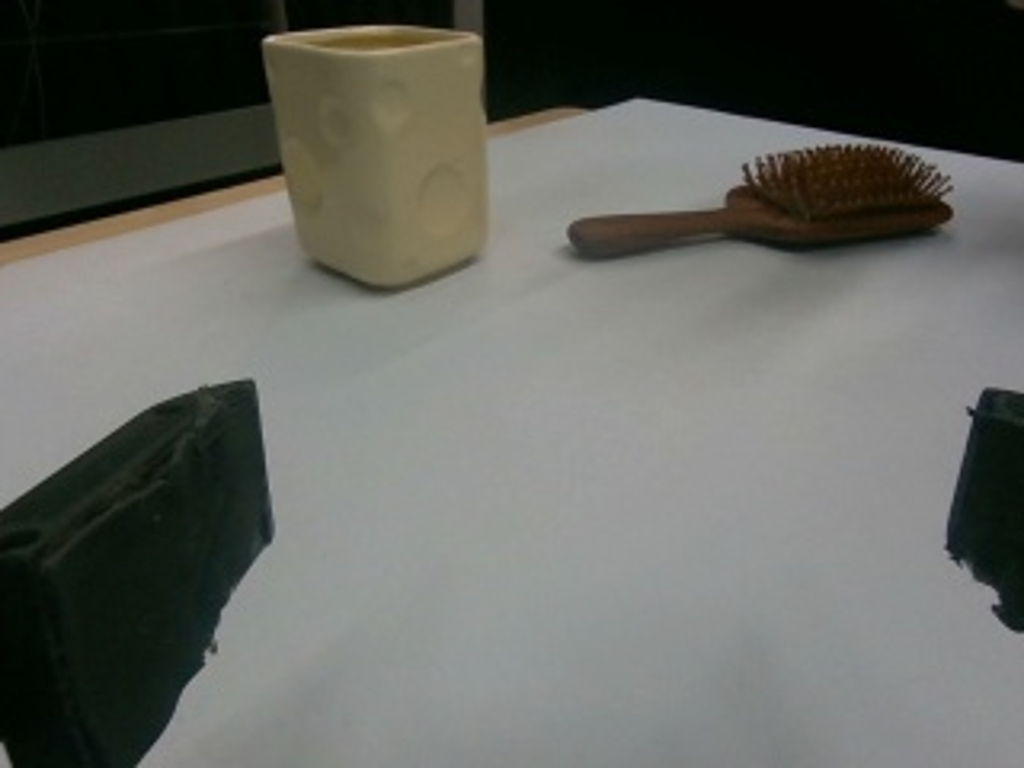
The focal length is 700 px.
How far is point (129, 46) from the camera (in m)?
1.49
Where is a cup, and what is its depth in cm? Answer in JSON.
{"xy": [376, 88], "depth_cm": 29.0}
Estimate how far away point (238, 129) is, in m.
1.71
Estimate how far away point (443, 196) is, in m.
0.34
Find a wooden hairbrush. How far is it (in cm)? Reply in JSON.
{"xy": [833, 193], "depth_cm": 39.8}
